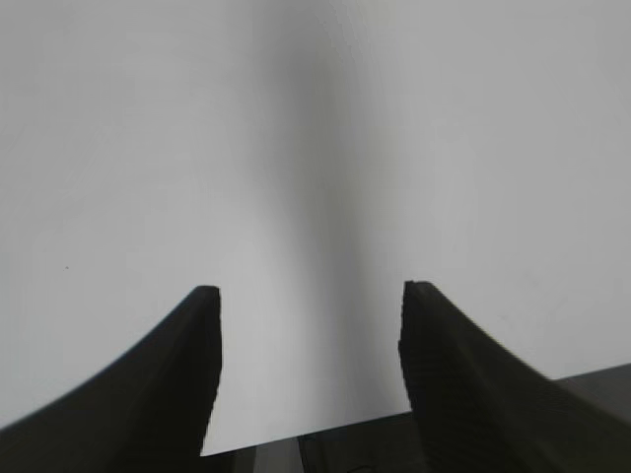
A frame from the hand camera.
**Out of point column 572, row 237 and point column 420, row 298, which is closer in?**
Point column 420, row 298

